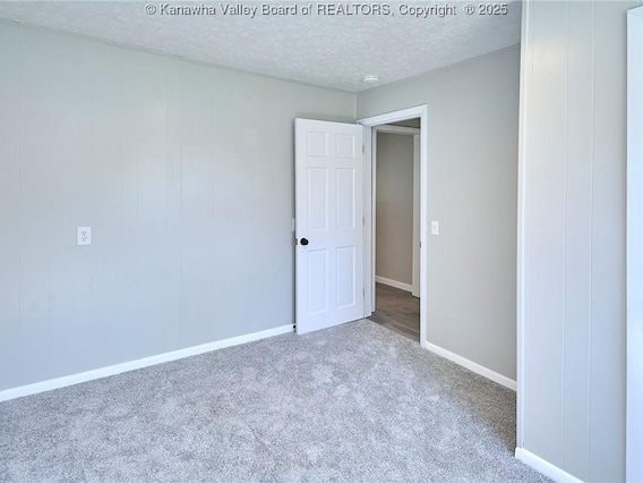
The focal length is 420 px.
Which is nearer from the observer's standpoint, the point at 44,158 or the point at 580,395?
the point at 580,395

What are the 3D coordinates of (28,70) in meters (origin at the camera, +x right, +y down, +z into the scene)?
(-1.92, -1.12, 2.75)

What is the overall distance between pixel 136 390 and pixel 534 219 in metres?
2.74

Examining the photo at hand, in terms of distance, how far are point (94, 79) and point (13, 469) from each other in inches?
96.6

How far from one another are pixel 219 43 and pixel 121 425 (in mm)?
2581

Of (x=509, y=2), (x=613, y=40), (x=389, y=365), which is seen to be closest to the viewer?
(x=613, y=40)

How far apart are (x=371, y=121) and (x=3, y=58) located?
9.80ft

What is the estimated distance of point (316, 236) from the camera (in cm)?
409

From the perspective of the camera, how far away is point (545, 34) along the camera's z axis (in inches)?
75.6

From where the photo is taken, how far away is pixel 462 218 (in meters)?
3.32

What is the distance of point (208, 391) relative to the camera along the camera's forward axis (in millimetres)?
2897

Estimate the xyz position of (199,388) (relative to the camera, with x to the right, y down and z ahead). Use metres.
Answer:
(-0.86, 1.04, 2.95)

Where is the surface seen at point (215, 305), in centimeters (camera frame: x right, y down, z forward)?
(-93, 56, 365)

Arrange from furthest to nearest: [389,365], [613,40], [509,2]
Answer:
[389,365], [509,2], [613,40]

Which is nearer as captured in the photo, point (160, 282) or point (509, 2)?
point (509, 2)

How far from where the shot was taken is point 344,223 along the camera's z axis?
14.1 feet

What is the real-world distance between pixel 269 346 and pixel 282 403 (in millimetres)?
1034

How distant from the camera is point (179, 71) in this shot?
3.34 m

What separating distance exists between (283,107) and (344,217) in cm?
123

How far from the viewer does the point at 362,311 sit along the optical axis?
4550mm

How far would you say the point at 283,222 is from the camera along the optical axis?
13.2 ft

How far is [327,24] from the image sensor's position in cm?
262

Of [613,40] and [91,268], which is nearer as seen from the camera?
[613,40]
